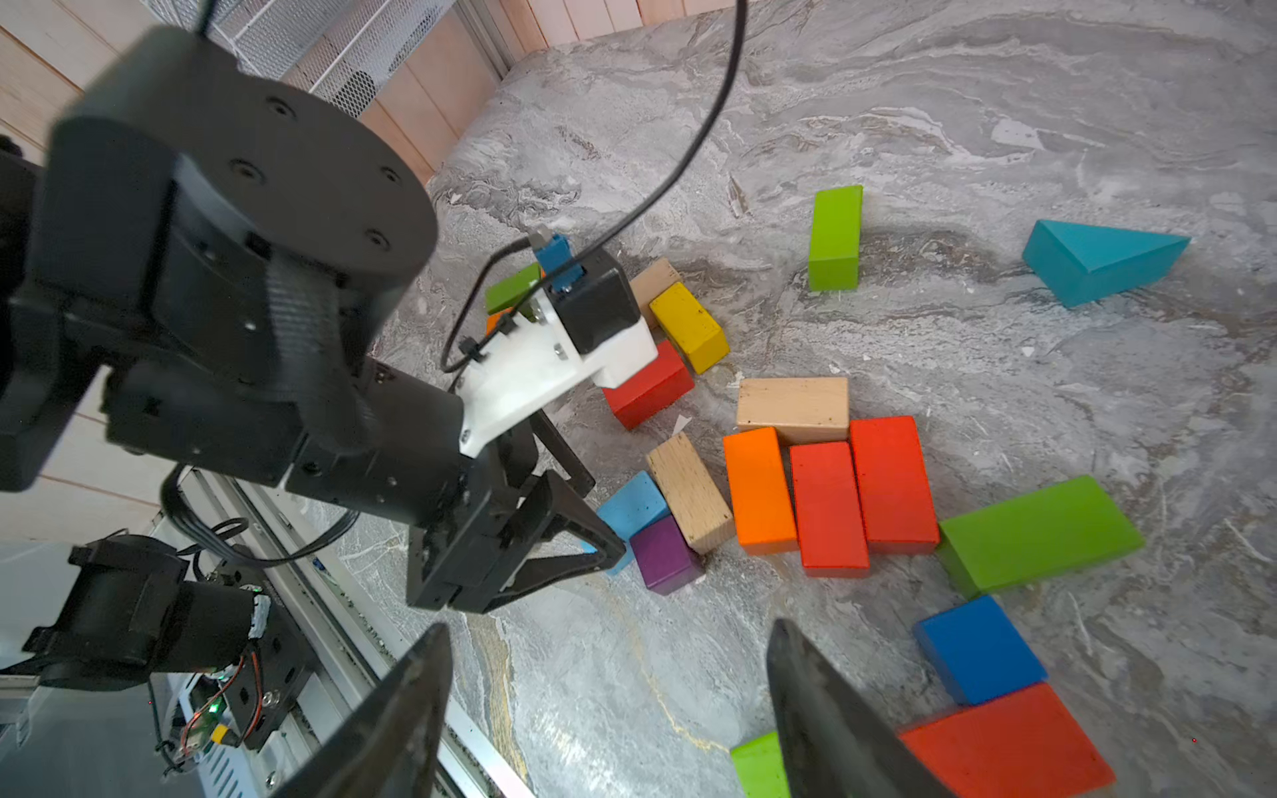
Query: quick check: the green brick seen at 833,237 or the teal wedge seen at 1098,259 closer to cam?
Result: The teal wedge
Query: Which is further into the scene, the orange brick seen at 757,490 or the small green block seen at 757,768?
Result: The orange brick
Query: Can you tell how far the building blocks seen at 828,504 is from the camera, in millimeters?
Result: About 226 mm
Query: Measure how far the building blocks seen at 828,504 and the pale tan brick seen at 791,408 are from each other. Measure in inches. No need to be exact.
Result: About 2 in
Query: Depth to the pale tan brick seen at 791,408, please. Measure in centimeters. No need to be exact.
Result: About 26 cm
